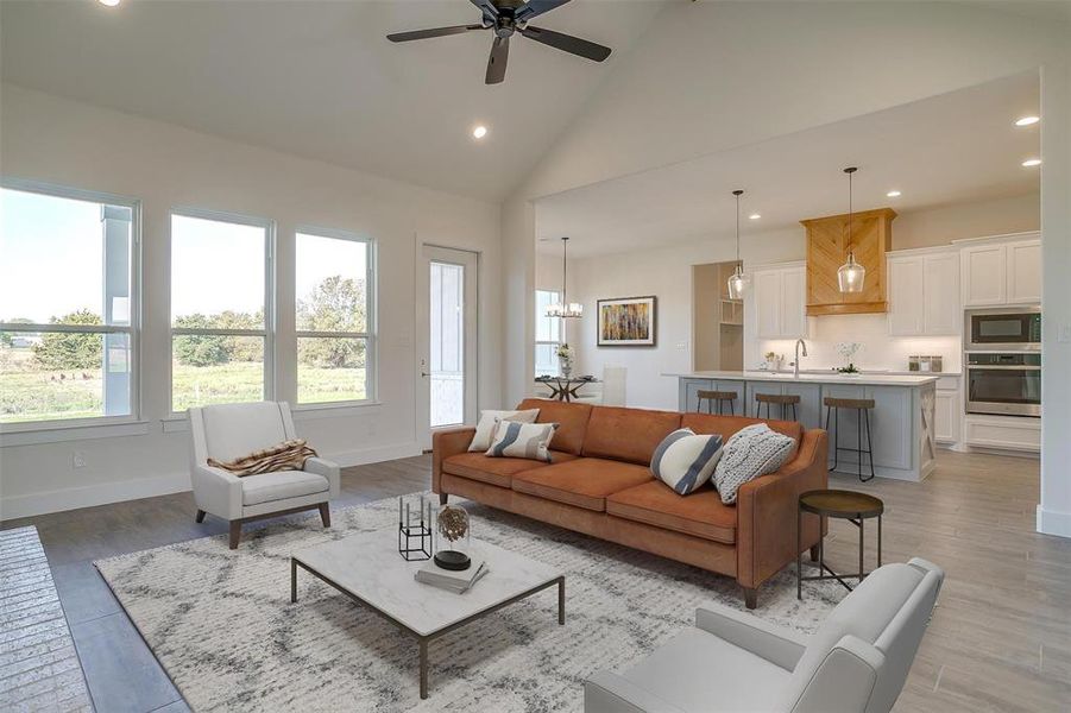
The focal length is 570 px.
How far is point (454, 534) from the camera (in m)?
2.357
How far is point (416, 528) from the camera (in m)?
2.699
